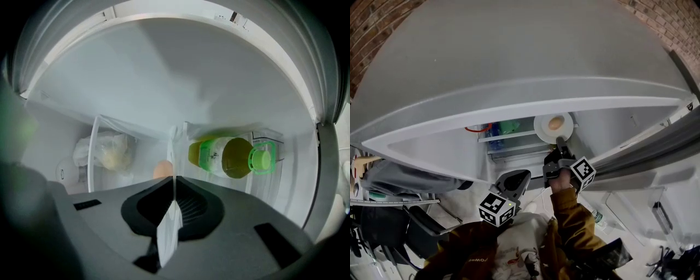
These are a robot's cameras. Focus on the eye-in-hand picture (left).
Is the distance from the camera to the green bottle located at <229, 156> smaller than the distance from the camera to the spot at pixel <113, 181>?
yes
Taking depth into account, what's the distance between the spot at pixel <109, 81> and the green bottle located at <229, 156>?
0.210 m
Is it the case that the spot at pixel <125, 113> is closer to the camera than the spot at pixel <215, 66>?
no
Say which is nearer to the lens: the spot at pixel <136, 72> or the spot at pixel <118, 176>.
the spot at pixel <136, 72>
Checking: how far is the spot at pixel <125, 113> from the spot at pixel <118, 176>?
0.405 m
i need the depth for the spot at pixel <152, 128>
0.233 m
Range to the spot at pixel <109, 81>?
0.066 m
